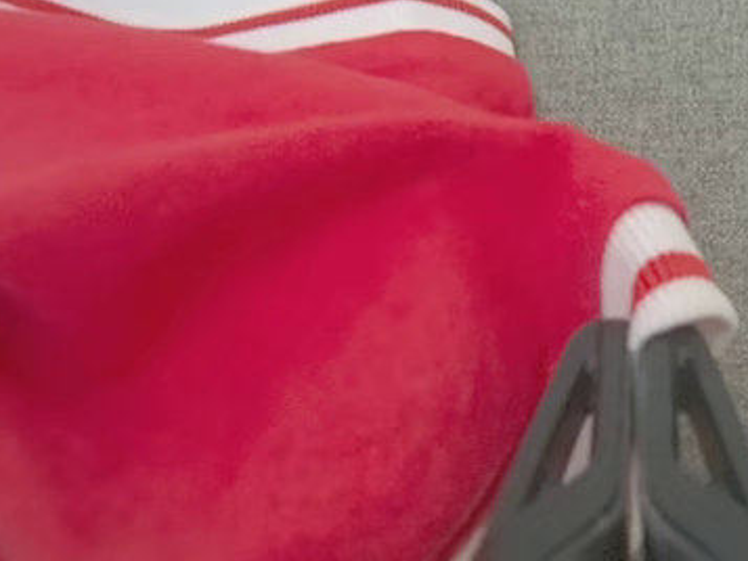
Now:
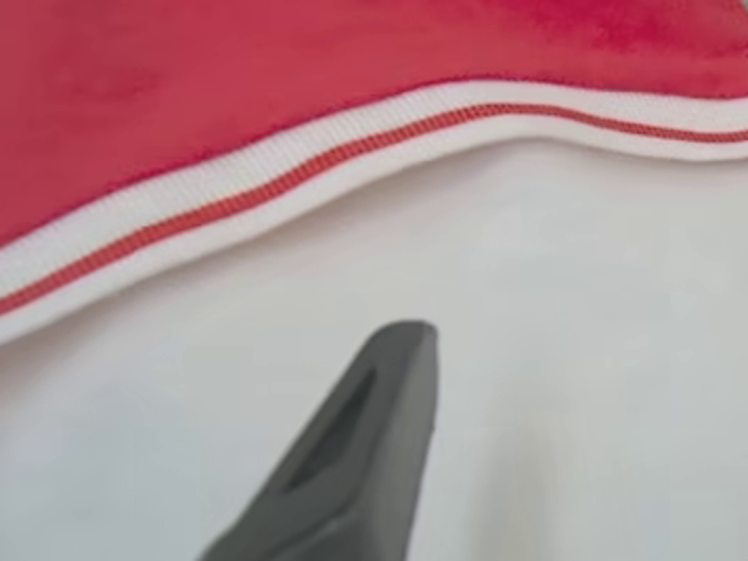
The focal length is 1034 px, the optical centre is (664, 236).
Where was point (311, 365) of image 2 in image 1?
hidden
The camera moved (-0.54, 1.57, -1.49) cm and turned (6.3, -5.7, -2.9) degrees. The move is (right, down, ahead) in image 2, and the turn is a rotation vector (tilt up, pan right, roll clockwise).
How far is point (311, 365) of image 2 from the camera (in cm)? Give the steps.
Match in image 1: hidden, so can't triangulate
Depth by eye ≈ 14.1 cm
